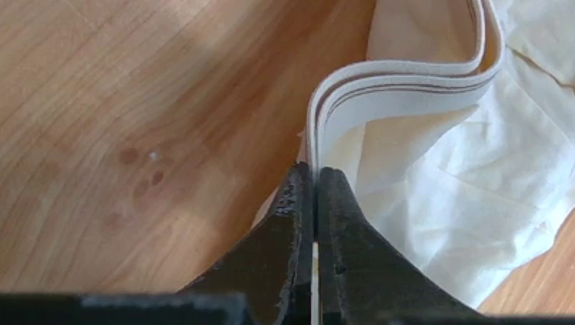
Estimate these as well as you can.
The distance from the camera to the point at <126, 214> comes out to 18.0cm.
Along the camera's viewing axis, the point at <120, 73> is 16.7cm out.
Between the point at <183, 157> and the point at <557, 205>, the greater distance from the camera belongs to the point at <557, 205>.
